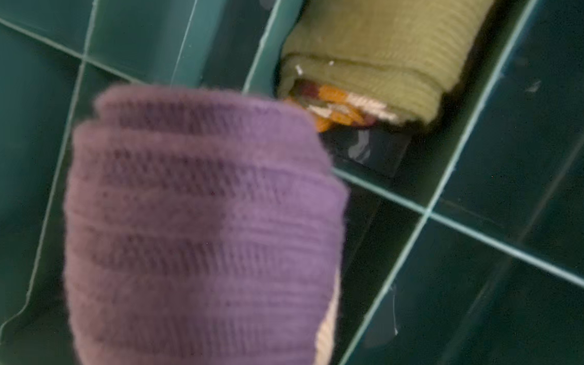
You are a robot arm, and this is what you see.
Q: Tell me if the point at column 422, row 62 is farther away than the point at column 37, row 288. True or false?
A: False
Q: Tell me if the point at column 227, row 167 is farther away than the point at column 504, row 2. True or false?
A: False
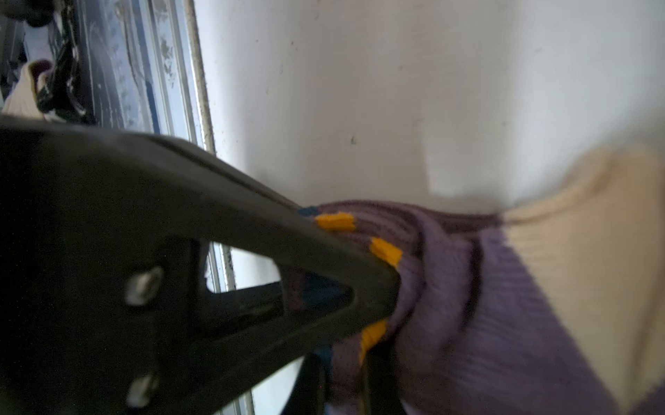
Q: Tell me if the point at column 261, row 42 is farther away than the point at column 196, row 71. True or false?
A: False
